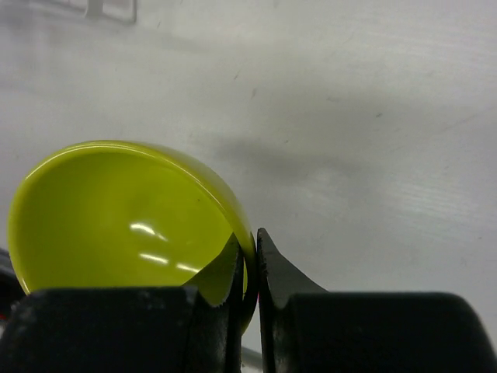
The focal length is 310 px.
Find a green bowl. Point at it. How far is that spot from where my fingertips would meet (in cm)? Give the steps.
Where the fingertips would meet: pixel (251, 228), depth ≈ 14.9 cm
Green bowl: pixel (109, 213), depth ≈ 16.4 cm
Ahead = object depth − fingertip depth = 16.4 − 14.9 = 1.5 cm
Right of the fingertips ≈ -7.7 cm
Down from the fingertips ≈ -0.6 cm
Total distance = √(ahead² + right² + down²) = √(1.5² + (-7.7)² + (-0.6)²) = 7.9 cm
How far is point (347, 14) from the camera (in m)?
0.21
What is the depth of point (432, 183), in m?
0.23
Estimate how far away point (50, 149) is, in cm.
33.6
